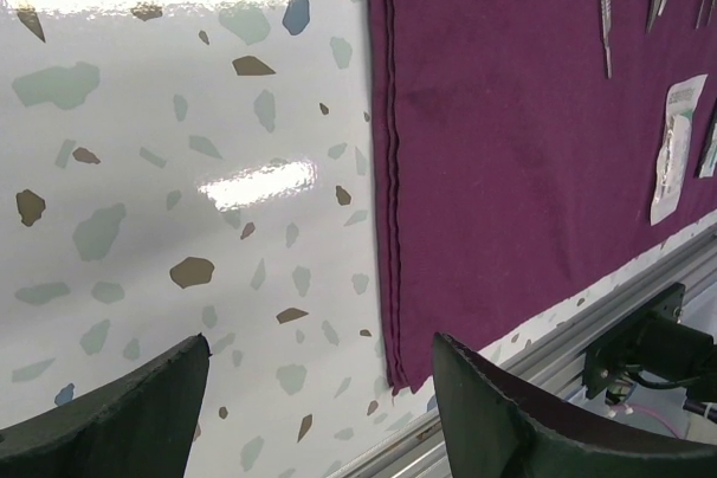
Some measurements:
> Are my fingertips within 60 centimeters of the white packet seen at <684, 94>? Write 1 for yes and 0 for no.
1
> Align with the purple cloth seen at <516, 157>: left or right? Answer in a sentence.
It's right for the purple cloth.
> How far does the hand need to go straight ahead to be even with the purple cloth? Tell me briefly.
16.7 centimeters from the fingertips.
